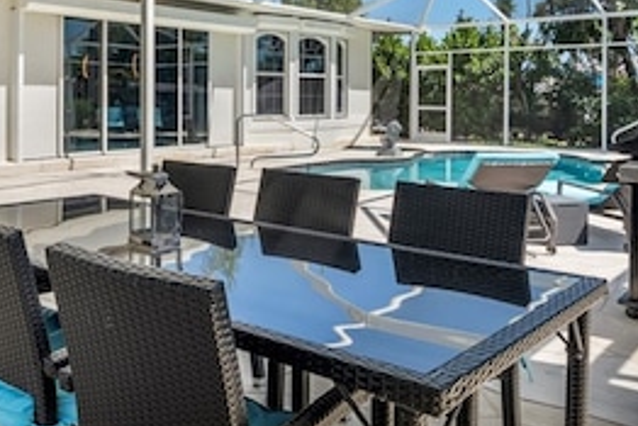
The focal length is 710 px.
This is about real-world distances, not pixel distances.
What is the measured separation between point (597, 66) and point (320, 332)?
14.8 m

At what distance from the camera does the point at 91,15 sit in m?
10.1

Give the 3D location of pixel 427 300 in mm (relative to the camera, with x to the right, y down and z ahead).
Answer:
(284, 233, 2176)

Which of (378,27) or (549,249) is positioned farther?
(378,27)

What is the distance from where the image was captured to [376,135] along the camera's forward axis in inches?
693

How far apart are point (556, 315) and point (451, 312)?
10.2 inches

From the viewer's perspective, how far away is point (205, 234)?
2.94 meters

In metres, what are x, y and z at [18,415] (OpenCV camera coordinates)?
(-0.80, 0.53, 1.85)

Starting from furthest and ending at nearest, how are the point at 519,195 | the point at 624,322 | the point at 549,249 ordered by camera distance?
the point at 549,249
the point at 624,322
the point at 519,195

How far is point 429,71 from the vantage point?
17.4 metres

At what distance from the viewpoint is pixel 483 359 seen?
1707 mm

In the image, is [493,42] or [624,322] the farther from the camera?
[493,42]

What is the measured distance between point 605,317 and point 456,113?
12917 mm

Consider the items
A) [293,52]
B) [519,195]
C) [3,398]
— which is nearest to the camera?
[3,398]

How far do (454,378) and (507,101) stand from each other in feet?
50.6

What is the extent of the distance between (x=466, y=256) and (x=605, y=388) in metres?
1.26

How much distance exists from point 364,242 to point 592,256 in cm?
379

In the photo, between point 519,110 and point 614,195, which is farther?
point 519,110

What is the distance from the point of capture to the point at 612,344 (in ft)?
13.9

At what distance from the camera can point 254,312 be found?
6.41 ft

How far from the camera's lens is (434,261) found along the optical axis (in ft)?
8.67

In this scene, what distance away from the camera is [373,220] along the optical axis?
743 centimetres

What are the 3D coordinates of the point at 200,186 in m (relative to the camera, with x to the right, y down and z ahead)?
(-0.62, -0.14, 3.61)
